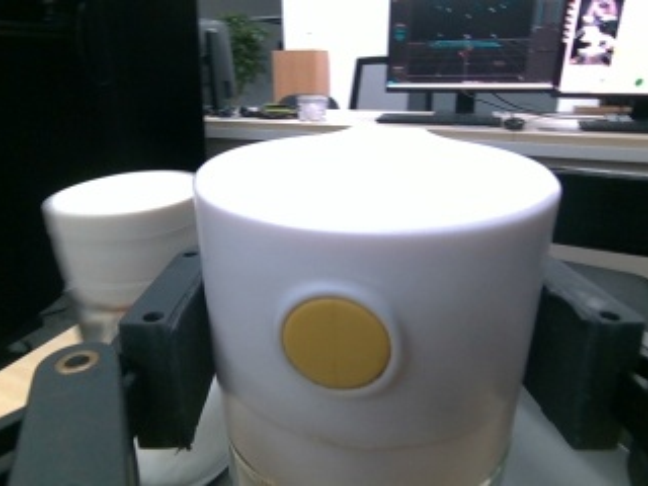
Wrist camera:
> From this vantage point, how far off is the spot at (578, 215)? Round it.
3 feet
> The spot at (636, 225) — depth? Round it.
3 feet
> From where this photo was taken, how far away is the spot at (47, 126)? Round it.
5 feet
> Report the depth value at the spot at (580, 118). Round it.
5 feet
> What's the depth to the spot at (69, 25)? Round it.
4 feet
